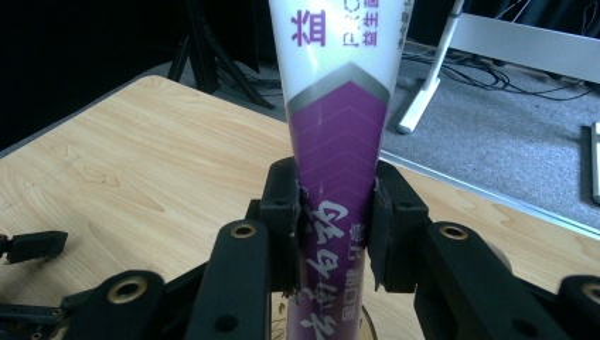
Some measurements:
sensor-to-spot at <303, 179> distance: 86 mm
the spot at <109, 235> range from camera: 316 mm
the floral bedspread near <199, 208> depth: Not found
